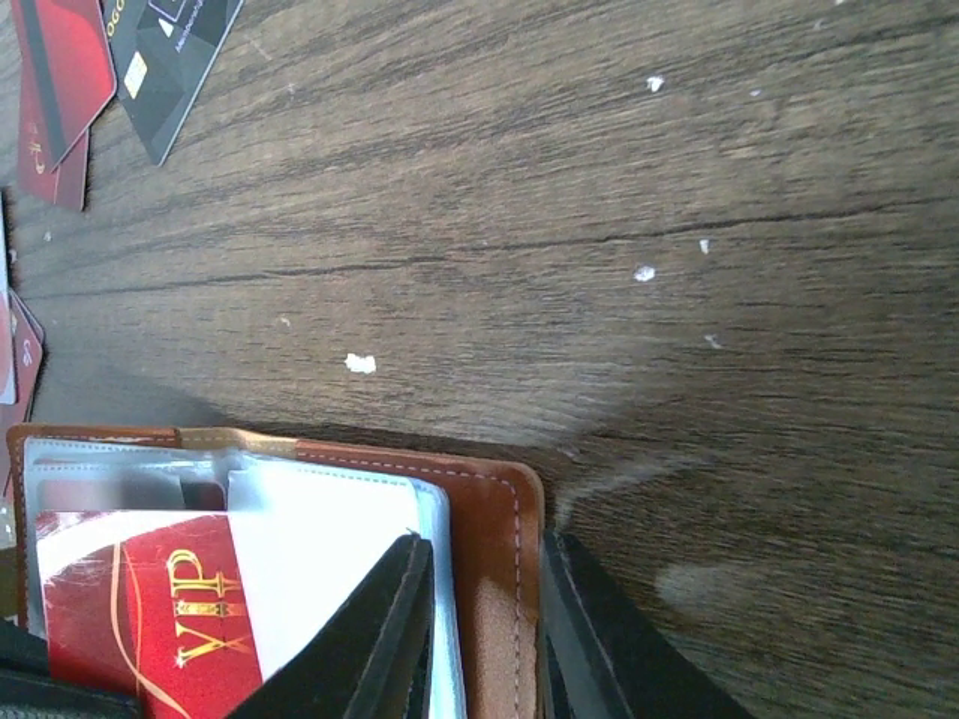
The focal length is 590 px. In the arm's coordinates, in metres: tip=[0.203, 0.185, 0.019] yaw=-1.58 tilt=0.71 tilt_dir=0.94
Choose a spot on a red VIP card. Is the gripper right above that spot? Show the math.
Red VIP card: at (62, 33)
Where the gripper would land: (503, 560)
Error right in the picture ≈ -0.167 m
Error up in the picture ≈ 0.134 m
Picture right, in the arm's axes = (cos(yaw), sin(yaw)) = (cos(-1.58), sin(-1.58)) = (-0.009, -1.000)
Picture up, in the arm's axes = (-sin(yaw), cos(yaw)) = (1.000, -0.009)
Move = error right × picture right + error up × picture up = -0.167 × (-0.009, -1.000) + 0.134 × (1.000, -0.009) = (0.136, 0.166) m
New position = tip + move = (0.203, 0.185) + (0.136, 0.166) = (0.339, 0.351) m
Distance to move = √(0.136² + 0.166²) = 0.215 m
Lined up (within 0.02 m)? 0.215 ≥ 0.02, so no
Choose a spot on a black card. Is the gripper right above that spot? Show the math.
Black card: at (165, 41)
Where the gripper would land: (503, 560)
Error right in the picture ≈ -0.106 m
Error up in the picture ≈ 0.116 m
Picture right, in the arm's axes = (cos(yaw), sin(yaw)) = (cos(-1.58), sin(-1.58)) = (-0.009, -1.000)
Picture up, in the arm's axes = (-sin(yaw), cos(yaw)) = (1.000, -0.009)
Move = error right × picture right + error up × picture up = -0.106 × (-0.009, -1.000) + 0.116 × (1.000, -0.009) = (0.117, 0.105) m
New position = tip + move = (0.203, 0.185) + (0.117, 0.105) = (0.320, 0.290) m
Distance to move = √(0.117² + 0.105²) = 0.157 m
Lined up (within 0.02 m)? 0.157 ≥ 0.02, so no
